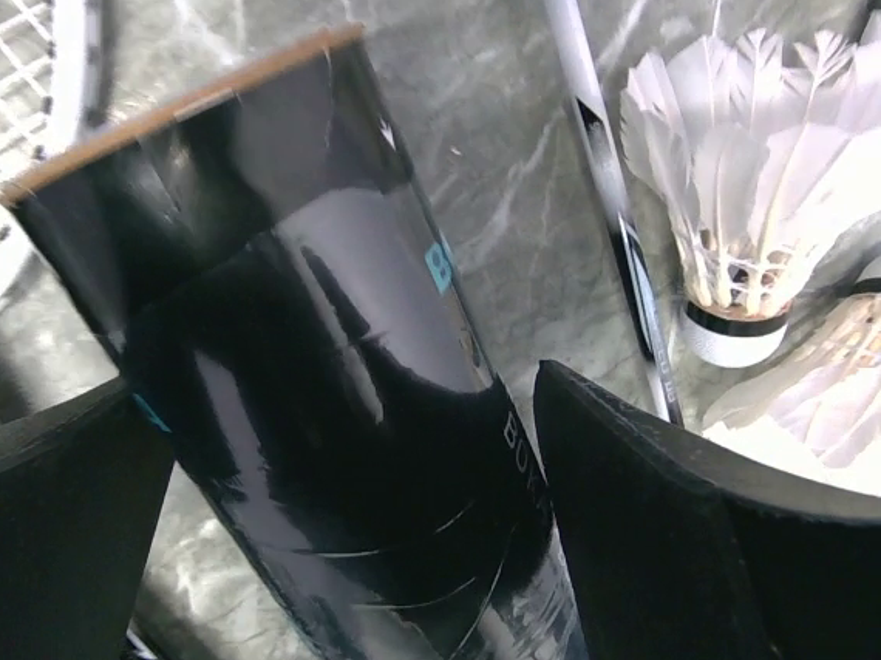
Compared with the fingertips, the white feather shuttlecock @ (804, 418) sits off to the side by 11.6 cm right.
